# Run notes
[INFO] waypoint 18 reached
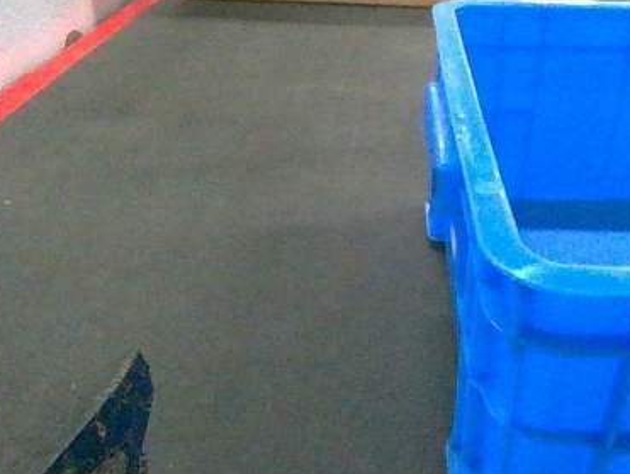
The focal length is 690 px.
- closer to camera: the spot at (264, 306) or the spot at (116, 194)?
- the spot at (264, 306)
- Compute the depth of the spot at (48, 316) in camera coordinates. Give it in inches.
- around 18.3 inches
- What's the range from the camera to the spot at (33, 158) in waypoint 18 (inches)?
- around 26.7 inches
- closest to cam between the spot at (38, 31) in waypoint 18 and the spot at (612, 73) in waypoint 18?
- the spot at (612, 73) in waypoint 18
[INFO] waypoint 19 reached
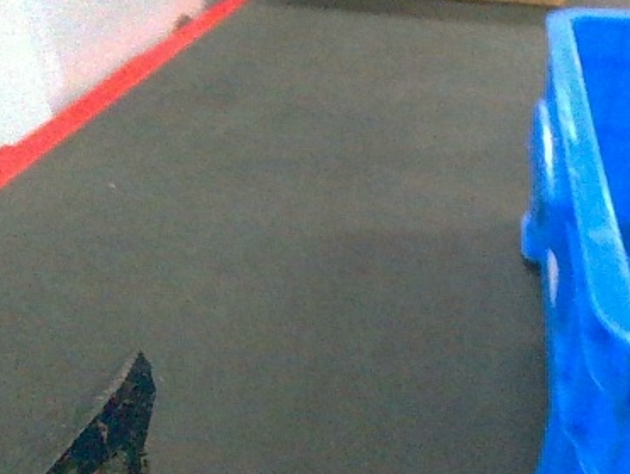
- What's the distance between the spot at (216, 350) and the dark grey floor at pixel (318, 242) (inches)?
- around 5.2 inches
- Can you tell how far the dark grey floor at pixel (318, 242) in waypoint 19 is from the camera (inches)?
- around 20.8 inches
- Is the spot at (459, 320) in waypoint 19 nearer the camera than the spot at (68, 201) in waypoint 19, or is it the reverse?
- the spot at (459, 320) in waypoint 19
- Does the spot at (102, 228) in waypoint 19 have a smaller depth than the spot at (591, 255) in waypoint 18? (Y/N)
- N
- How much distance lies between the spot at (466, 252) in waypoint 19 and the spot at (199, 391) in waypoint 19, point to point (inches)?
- around 8.6 inches
